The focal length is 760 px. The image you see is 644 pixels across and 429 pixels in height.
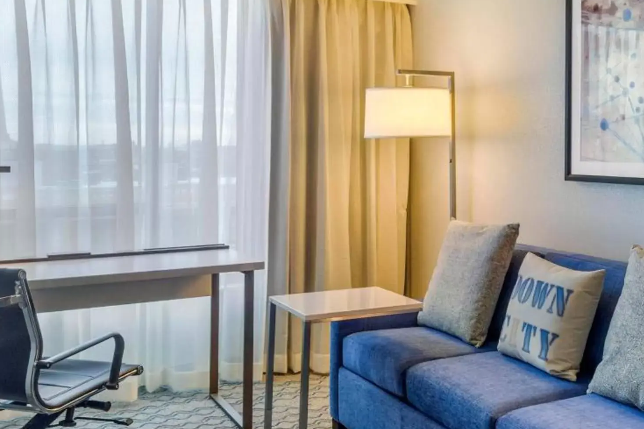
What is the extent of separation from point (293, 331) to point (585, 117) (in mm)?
2025

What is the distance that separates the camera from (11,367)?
2589mm

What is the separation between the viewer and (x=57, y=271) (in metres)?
3.24

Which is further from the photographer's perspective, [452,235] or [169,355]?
[169,355]

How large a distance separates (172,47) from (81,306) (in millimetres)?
1462

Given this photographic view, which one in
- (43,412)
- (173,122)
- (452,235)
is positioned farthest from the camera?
(173,122)

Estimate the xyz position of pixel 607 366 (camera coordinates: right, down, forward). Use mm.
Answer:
(879, 468, 2291)

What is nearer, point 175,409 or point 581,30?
point 581,30

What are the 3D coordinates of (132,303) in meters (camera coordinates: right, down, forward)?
(-0.80, 0.38, 3.47)

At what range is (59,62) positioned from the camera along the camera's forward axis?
3.79 metres

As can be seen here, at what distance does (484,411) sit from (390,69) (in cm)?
249

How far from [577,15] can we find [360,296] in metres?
1.50

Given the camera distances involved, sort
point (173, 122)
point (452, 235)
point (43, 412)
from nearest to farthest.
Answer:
point (43, 412) → point (452, 235) → point (173, 122)

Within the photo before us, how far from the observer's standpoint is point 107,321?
4021 mm

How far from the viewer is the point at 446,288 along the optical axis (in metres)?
3.18

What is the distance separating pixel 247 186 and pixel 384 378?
5.34ft

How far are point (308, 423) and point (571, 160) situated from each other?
5.26 ft

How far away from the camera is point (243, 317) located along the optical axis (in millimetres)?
4003

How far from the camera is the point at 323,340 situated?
433 cm

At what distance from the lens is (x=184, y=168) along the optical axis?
13.4ft

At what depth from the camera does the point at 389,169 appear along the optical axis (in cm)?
437

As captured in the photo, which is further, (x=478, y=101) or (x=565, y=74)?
(x=478, y=101)

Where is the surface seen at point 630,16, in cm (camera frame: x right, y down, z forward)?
(121, -77, 280)
